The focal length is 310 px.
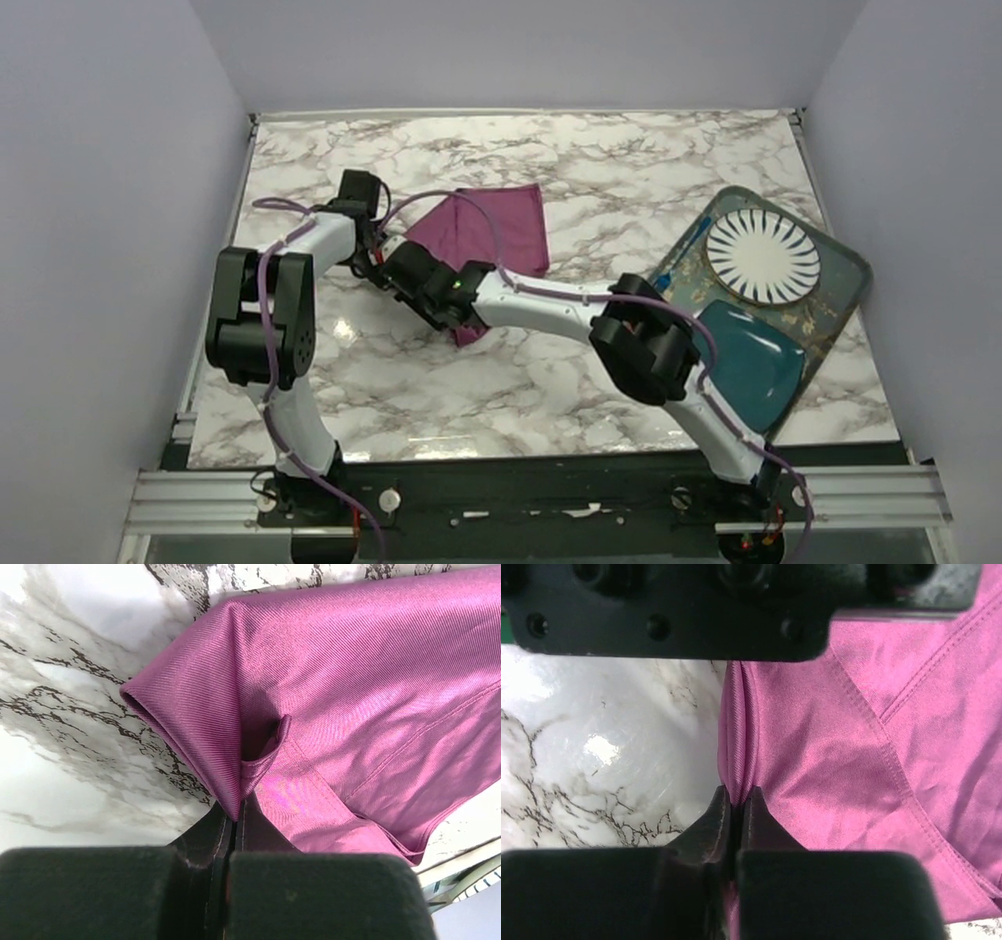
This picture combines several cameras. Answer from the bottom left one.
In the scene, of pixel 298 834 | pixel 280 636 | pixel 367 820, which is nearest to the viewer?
pixel 280 636

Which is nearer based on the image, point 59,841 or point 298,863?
point 298,863

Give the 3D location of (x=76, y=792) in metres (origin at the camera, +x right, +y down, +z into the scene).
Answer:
(-0.070, 0.015, 0.120)

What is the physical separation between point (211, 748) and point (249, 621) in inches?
1.59

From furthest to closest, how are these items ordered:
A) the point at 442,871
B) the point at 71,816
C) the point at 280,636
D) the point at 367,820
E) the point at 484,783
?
the point at 442,871, the point at 484,783, the point at 367,820, the point at 71,816, the point at 280,636

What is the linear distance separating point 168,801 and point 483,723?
0.641 feet

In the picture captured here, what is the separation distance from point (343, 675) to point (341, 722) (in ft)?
0.09

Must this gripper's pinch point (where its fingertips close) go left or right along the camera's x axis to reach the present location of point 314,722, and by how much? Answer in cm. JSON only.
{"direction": "right", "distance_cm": 3.4}

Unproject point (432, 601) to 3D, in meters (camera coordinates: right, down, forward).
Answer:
(0.064, -0.055, 0.108)

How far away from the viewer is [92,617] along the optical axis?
8.1 cm

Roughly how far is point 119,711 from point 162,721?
1.15 inches

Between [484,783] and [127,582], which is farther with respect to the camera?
[484,783]

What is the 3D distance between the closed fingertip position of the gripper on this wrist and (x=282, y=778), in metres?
0.02

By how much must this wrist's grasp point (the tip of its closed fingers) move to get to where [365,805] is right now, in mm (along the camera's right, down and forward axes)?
(83, 15, 59)

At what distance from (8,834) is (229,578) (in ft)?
0.42

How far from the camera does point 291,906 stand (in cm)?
2.9

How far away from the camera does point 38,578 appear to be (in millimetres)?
72

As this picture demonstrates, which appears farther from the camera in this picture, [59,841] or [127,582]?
[59,841]

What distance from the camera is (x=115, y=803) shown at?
131 mm

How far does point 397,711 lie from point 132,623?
126 mm

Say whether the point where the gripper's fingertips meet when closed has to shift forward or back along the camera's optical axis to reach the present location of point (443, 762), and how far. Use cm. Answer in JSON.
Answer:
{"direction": "forward", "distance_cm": 6.0}

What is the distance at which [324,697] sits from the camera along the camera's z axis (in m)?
0.13

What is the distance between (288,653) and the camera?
0.347 feet

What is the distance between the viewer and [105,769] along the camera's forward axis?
0.385 feet

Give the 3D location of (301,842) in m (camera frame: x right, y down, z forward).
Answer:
(0.032, 0.058, 0.205)

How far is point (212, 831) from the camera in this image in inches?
3.52

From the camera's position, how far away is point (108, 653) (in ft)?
0.29
